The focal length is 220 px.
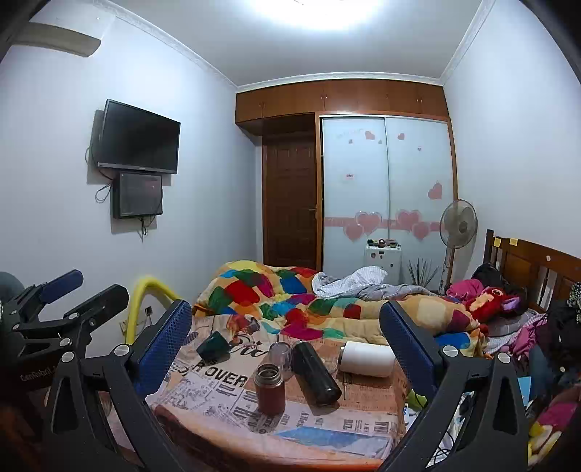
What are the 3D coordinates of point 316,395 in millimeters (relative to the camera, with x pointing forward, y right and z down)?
(383, 69, 324)

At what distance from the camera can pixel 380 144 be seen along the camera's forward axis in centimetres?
206.7

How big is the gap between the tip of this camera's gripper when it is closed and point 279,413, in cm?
41.4

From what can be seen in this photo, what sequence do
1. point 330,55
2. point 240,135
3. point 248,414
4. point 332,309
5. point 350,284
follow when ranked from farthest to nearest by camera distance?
point 240,135, point 330,55, point 350,284, point 332,309, point 248,414

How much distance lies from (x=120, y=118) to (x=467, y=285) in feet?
8.143

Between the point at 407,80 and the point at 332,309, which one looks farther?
the point at 407,80

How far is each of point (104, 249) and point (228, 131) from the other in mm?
1930

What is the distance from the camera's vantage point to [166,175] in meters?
1.550

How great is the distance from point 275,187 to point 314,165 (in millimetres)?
640

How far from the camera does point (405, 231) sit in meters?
2.095

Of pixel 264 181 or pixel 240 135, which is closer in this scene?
pixel 240 135

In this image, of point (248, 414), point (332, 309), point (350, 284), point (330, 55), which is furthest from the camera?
point (330, 55)

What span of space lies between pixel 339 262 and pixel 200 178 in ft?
5.472

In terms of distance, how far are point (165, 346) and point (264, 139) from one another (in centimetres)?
338.5

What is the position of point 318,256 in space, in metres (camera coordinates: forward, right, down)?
(2.413, 0.380, 0.175)

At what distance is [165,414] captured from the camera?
1.099 feet

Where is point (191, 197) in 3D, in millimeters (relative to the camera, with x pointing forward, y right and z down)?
(1885, -828, -384)

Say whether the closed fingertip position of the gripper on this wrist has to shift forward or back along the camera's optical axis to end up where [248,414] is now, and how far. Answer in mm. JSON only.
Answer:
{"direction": "forward", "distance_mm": 244}

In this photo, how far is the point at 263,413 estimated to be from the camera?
37.9cm

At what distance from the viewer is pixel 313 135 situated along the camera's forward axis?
2.857 metres

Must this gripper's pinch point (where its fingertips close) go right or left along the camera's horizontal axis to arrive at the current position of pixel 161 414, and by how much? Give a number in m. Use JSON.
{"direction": "left", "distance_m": 0.276}

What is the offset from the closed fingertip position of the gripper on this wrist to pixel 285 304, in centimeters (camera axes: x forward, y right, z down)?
(97.6, 1.2, 28.5)

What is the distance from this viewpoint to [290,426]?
340 millimetres

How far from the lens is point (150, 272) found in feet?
4.730

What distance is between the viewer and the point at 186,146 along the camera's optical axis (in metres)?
1.737

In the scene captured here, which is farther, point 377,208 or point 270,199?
point 270,199

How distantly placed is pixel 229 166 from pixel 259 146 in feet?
2.825
